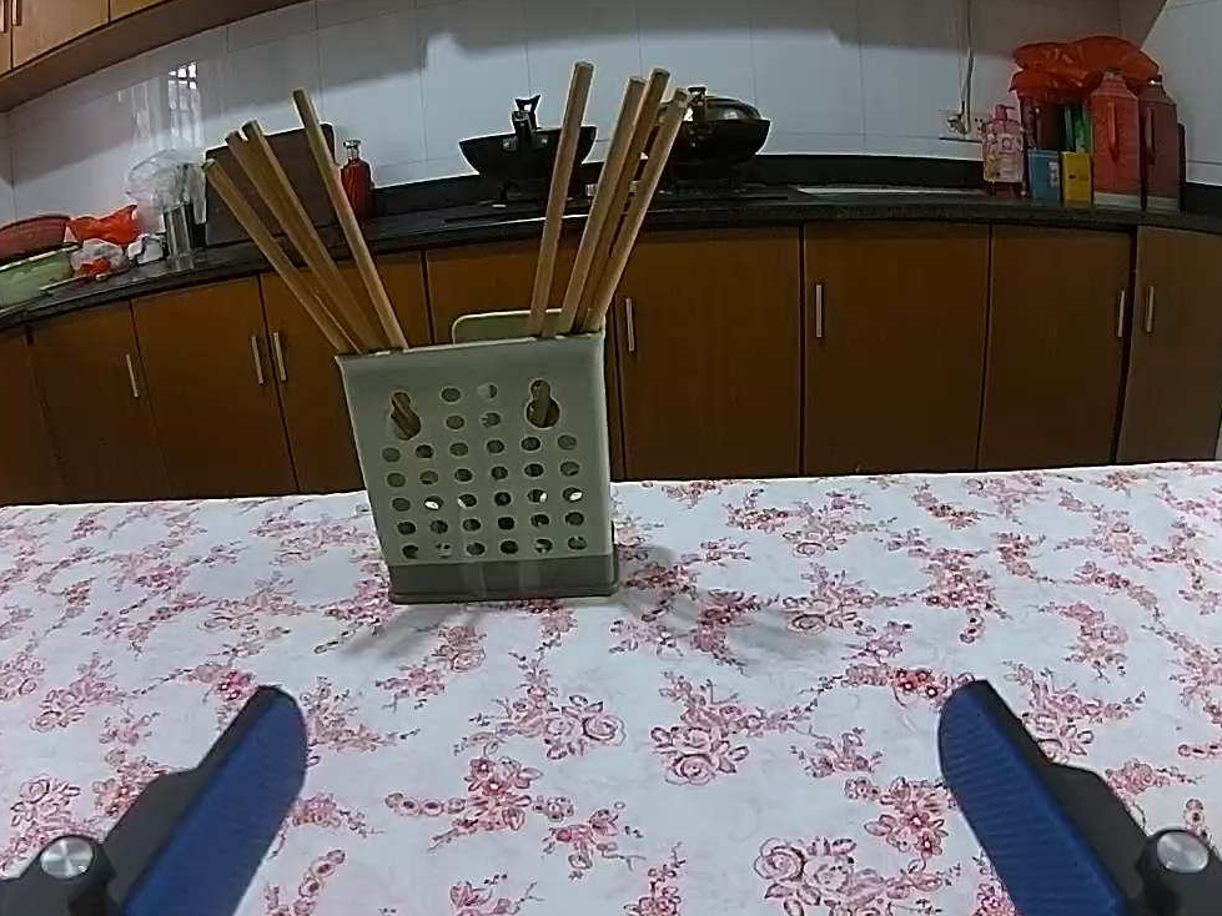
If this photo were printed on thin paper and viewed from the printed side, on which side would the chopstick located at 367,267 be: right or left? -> left
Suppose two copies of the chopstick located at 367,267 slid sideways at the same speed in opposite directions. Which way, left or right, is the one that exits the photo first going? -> left
